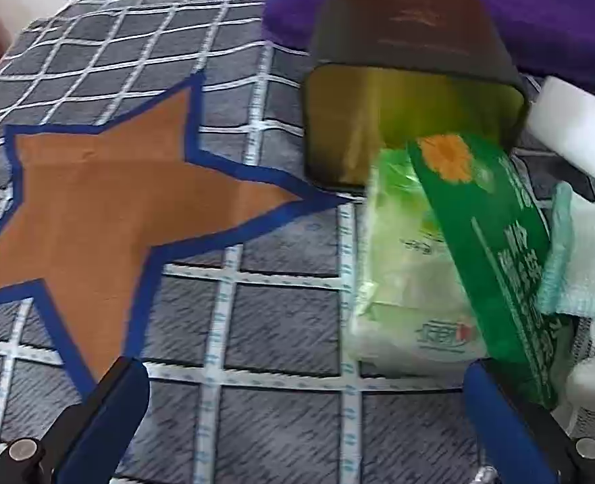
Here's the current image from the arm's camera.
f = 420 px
Depth reading at the spot at (454,395) in centimeters? Digits only.
11.9
The brown star at (112,211) vs the spot at (277,472): is the first one nearer the camera?
no
What's the depth of the spot at (305,117) in this frame in centimeters? Digits only.
14.4
